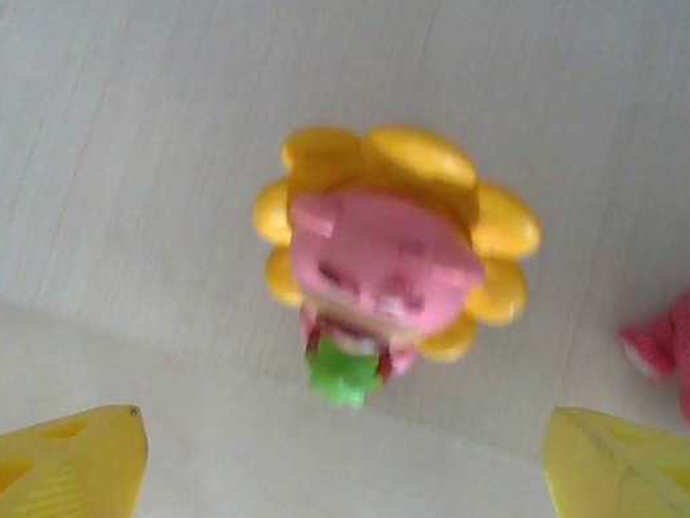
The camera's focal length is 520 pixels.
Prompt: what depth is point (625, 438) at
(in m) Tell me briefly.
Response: Measured from the camera, point (625, 438) is 0.079 m away.

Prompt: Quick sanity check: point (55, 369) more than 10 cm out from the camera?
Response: yes

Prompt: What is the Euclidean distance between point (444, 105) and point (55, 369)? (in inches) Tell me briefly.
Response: The segment joining point (444, 105) and point (55, 369) has a length of 7.5 in.

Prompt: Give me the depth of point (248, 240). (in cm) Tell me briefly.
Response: Point (248, 240) has a depth from the camera of 14.6 cm.

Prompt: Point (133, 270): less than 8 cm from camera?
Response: no

